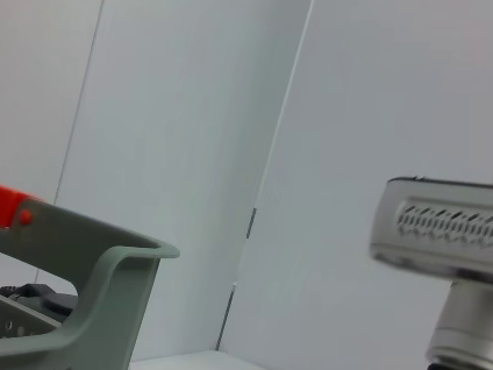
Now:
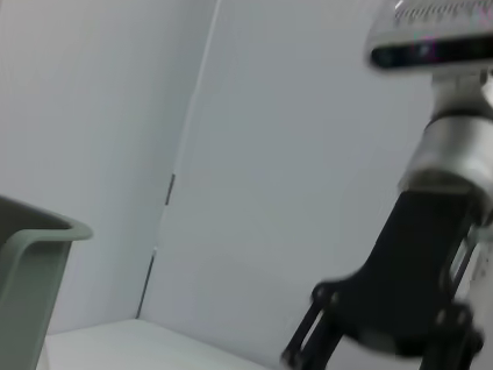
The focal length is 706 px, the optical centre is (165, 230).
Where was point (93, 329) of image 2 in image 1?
[174, 359]
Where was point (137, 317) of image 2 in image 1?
[217, 348]
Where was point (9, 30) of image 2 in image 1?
[101, 68]
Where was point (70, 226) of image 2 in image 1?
[158, 245]
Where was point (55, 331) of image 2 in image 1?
[138, 358]
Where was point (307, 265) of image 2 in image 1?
[394, 301]
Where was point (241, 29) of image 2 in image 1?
[325, 64]
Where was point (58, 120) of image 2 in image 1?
[144, 152]
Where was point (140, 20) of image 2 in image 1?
[224, 56]
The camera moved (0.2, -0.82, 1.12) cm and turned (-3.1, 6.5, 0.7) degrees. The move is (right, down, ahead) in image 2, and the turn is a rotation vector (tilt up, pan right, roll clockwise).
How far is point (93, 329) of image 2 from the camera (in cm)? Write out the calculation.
In image 1: (174, 359)
Lens distortion: small
Corrected for the turn = (174, 359) rotated by (3.1, -6.5, -0.7) degrees = (95, 321)
Disparity in y = 321 − 329 = -8 px, too small to triangulate
Depth by eye ≈ 87.2 cm
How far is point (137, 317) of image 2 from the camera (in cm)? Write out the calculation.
In image 1: (217, 348)
Lens distortion: small
Corrected for the turn = (217, 348) rotated by (3.1, -6.5, -0.7) degrees = (138, 309)
Disparity in y = 309 − 317 = -8 px, too small to triangulate
Depth by eye ≈ 98.3 cm
